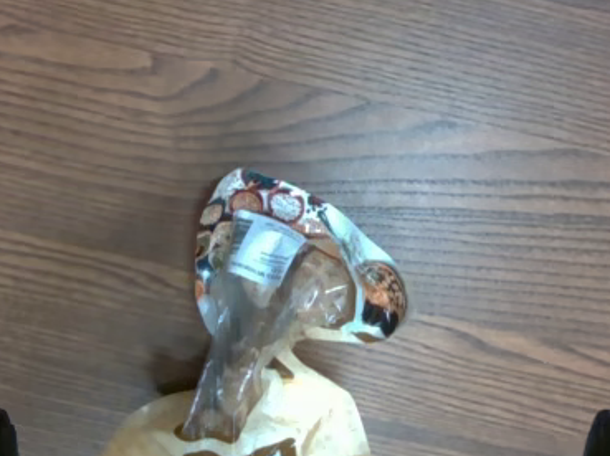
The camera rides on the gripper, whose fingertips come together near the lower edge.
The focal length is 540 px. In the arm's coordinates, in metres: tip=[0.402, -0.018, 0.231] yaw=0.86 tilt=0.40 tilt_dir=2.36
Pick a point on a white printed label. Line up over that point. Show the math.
White printed label: at (265, 247)
Going straight down, the gripper lands at: (278, 294)
Offset right in the picture: about -0.007 m
Offset up in the picture: about 0.025 m
Picture right, in the arm's axes = (cos(yaw), sin(yaw)) = (cos(0.86), sin(0.86)) = (0.652, 0.758)
Picture up, in the arm's axes = (-sin(yaw), cos(yaw)) = (-0.758, 0.652)
Move = offset right * picture right + offset up * picture up = -0.007 * (0.652, 0.758) + 0.025 * (-0.758, 0.652) = (-0.024, 0.011) m
Target = tip + move = (0.402, -0.018) + (-0.024, 0.011) = (0.378, -0.007) m
Length of the move = sqrt((-0.024)^2 + 0.011^2) = 0.026 m
Lined up before moving (within 0.02 m)? 0.026 >= 0.02, so no
